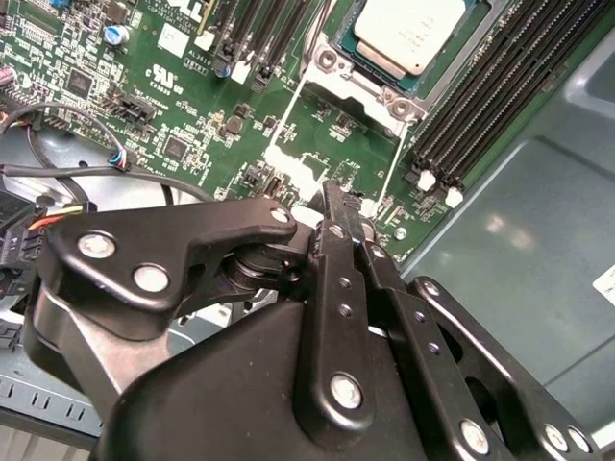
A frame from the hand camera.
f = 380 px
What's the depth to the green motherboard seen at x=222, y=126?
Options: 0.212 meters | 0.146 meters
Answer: 0.212 meters
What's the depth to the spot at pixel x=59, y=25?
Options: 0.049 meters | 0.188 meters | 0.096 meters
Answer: 0.188 meters
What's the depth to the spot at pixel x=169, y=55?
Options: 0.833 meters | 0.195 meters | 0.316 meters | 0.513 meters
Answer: 0.195 meters
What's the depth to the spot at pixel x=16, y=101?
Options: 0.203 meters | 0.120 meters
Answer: 0.203 meters
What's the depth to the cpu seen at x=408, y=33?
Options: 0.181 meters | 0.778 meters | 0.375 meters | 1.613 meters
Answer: 0.181 meters
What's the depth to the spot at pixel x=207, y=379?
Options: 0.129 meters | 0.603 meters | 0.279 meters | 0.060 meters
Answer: 0.060 meters
